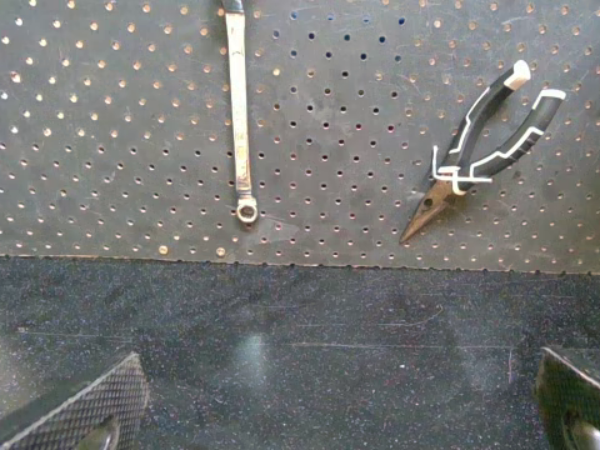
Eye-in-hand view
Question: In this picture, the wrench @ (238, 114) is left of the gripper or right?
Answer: Left, I think.

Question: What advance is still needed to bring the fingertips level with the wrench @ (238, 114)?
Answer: 243 mm from the fingertips.

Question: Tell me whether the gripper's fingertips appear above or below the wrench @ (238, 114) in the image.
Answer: In the image, the gripper's fingertips are below the wrench @ (238, 114).

